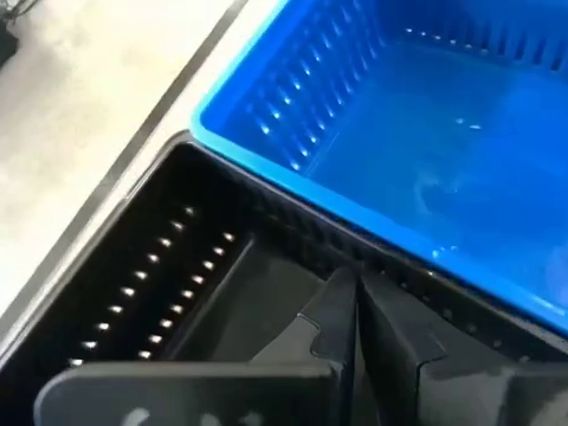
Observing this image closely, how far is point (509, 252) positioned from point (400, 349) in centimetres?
18.3

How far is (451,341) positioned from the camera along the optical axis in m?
0.062

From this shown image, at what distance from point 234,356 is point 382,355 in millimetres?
175

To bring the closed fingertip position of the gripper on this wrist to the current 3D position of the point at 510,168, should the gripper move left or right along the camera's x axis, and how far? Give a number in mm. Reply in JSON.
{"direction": "right", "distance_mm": 123}

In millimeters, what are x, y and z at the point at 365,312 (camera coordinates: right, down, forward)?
(20, 24, 91)

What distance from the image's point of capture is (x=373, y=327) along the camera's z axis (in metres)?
0.083

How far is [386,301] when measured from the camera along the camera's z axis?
80mm

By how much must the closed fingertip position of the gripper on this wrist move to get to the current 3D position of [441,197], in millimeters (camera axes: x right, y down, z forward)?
(81, -30, 130)

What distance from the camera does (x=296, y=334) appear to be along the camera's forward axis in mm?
67

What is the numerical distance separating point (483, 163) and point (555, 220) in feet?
0.181

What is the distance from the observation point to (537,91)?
0.245 m

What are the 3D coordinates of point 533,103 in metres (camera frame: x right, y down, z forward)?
(0.169, -0.074, 0.243)

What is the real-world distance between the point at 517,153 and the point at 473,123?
3.6 cm

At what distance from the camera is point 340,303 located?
0.260ft

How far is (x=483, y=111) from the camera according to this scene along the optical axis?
253 mm

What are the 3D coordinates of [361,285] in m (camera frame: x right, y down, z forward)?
(0.019, 0.018, 0.093)

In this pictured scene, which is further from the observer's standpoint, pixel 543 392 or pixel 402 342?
pixel 402 342

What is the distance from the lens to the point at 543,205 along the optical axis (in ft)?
0.703

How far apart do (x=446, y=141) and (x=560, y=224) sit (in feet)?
0.287

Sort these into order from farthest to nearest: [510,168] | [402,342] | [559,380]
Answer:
[510,168]
[402,342]
[559,380]

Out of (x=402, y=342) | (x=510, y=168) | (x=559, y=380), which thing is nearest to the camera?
(x=559, y=380)

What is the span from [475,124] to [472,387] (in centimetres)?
25.1

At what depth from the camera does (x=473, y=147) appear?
24.5 centimetres

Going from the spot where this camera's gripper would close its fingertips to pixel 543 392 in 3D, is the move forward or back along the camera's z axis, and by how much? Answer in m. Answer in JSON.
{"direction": "back", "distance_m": 0.075}

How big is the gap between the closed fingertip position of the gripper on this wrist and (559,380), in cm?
7.6

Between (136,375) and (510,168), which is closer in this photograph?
(136,375)
